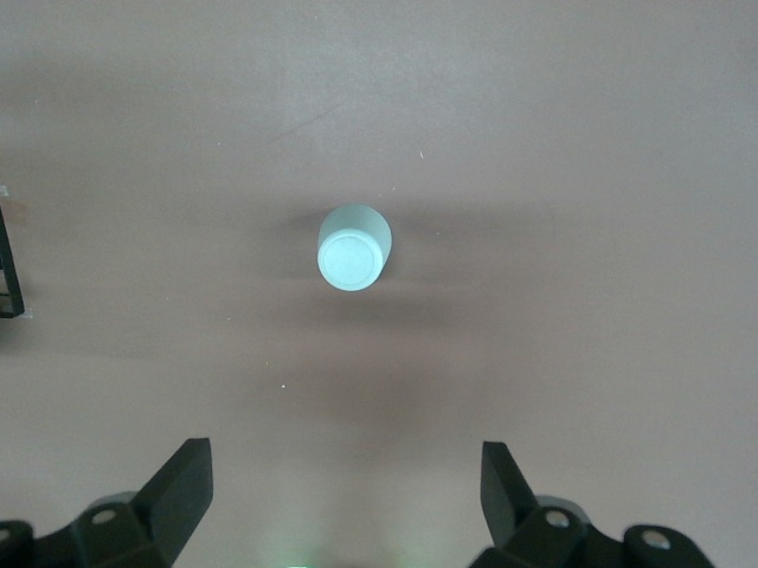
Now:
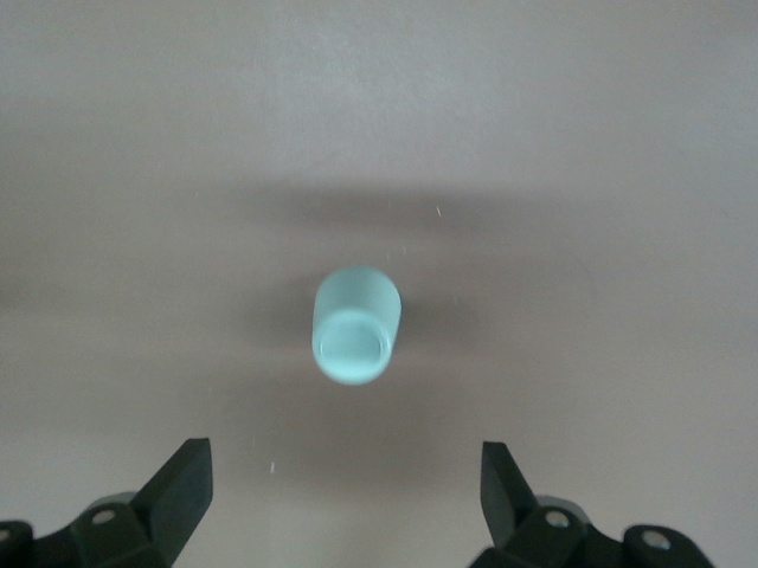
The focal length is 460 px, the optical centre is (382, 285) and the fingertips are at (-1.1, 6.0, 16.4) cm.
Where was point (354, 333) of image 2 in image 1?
[352, 246]
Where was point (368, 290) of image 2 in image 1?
[364, 217]
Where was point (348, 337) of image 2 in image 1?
[348, 249]
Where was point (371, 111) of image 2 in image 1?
[363, 70]
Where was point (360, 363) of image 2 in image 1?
[357, 272]
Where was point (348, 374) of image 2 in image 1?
[348, 282]
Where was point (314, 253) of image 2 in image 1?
[318, 193]
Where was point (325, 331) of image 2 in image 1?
[328, 246]
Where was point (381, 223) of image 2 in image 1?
[375, 166]
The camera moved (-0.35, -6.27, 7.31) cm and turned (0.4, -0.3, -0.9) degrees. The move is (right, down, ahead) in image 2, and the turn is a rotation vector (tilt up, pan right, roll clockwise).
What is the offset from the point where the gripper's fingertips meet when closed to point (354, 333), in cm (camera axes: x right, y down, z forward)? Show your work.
Match in image 1: (352, 246)
Lens distortion: small
Without the rotation = (352, 246) rotated by (-0.4, 0.3, 0.9) degrees = (355, 249)
Parallax in y = 249 − 333 = -84 px
Pixels from centre = 249 − 285 = -36 px
Depth = (focal length × move down − pixels from centre × move ahead) / parallax = (460 × (-6.27) − (-36) × 7.31) / (-84) = (-2884.2 − (-263.16)) / (-84) = -2621.04 / (-84) = 31.2 cm
Right of the camera = (x − centre x) × depth / focal length = (354 − 382) × 31.2 / 460 = -1.9 cm
Down from the camera = (y − centre y) × depth / focal length = (333 − 285) × 31.2 / 460 = 3.3 cm
From the fingertips = (right, down, depth) − fingertips = (-1.9, 3.3, 31.2) − (-1.1, 6.0, 16.4) = (-0.8, -2.7, 14.8) cm
Is that point where the fingertips would close? no
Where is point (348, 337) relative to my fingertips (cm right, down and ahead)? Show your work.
Match in image 1: (348, 249)
Lens distortion: small
Without the rotation = (348, 249) rotated by (-0.4, 0.3, 0.9) degrees = (351, 252)
Parallax in y = 252 − 337 = -85 px
Pixels from centre = 252 − 285 = -33 px
Depth = (focal length × move down − pixels from centre × move ahead) / parallax = (460 × (-6.27) − (-33) × 7.31) / (-85) = (-2884.2 − (-241.23)) / (-85) = -2642.97 / (-85) = 31.1 cm
Right of the camera = (x − centre x) × depth / focal length = (348 − 382) × 31.1 / 460 = -2.3 cm
Down from the camera = (y − centre y) × depth / focal length = (337 − 285) × 31.1 / 460 = 3.5 cm
From the fingertips = (right, down, depth) − fingertips = (-2.3, 3.5, 31.1) − (-1.1, 6.0, 16.4) = (-1.2, -2.5, 14.7) cm
Is that point where the fingertips would close? no
